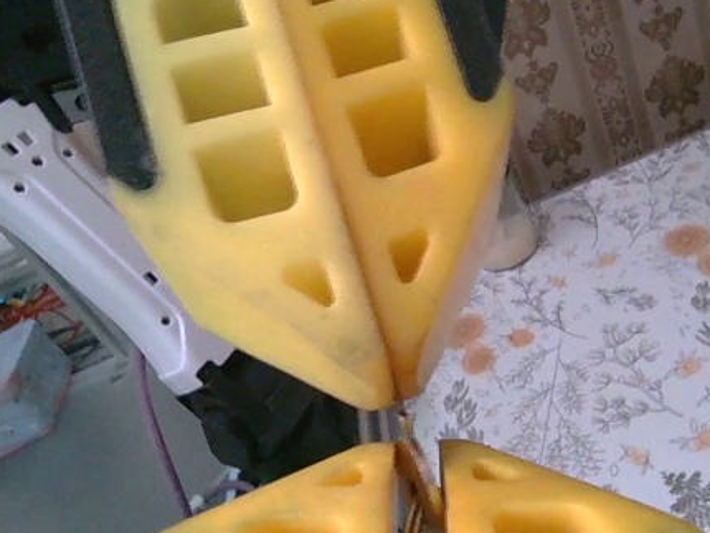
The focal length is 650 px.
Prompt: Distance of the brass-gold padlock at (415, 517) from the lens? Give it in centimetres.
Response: Approximately 8.7 cm.

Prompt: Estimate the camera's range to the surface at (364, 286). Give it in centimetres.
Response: Approximately 7.5 cm.

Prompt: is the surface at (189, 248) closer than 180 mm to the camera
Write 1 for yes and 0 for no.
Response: 1

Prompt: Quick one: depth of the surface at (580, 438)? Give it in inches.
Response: Approximately 16.8 in.

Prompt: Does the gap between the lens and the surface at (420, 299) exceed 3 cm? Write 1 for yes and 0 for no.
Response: 1

